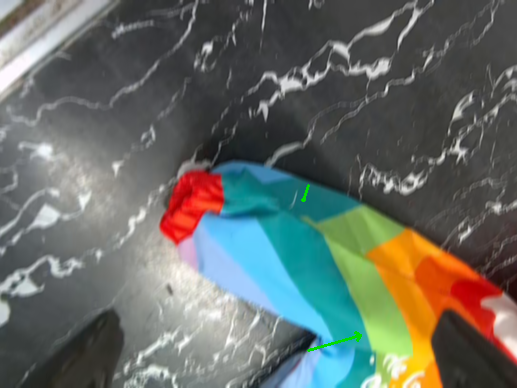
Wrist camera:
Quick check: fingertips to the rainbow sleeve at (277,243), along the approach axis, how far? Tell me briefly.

4.1 inches.

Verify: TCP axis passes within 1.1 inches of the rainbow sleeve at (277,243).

No

